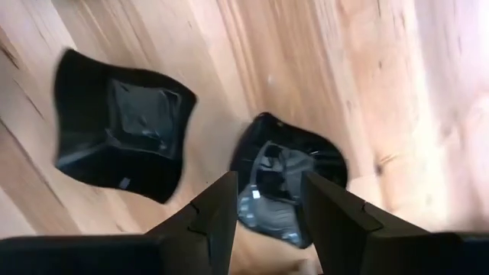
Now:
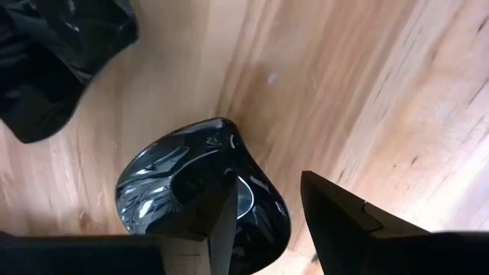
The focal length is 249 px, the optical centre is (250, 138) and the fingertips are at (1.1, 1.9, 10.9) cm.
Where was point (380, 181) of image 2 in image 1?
[372, 91]
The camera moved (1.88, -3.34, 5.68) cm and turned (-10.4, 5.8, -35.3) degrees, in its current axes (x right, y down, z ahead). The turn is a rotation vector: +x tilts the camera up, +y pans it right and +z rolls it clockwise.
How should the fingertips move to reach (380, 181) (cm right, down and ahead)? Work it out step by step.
Same point in image 1: (372, 91)
Lens distortion: small
Without the rotation = (372, 91) rotated by (10.4, -5.8, 35.3) degrees = (363, 120)
Parallax in y = 120 - 181 = -61 px
Pixels from centre = 120 - 138 = -18 px
Depth = (focal length * move down - pixels from centre * move ahead) / parallax = (249 * (-3.34) - (-18) * 5.68) / (-61) = (-831.66 - (-102.24)) / (-61) = -729.42 / (-61) = 12.0 cm
Right of the camera = (x - centre x) * depth / focal length = (380 - 250) * 12.0 / 249 = 6.3 cm
Down from the camera = (y - centre y) * depth / focal length = (181 - 138) * 12.0 / 249 = 2.1 cm
Offset = (right, down, depth) - fingertips = (6.3, 2.1, 12.0) - (1.1, 1.9, 10.9) = (5.2, 0.2, 1.1) cm
Between the fingers? no
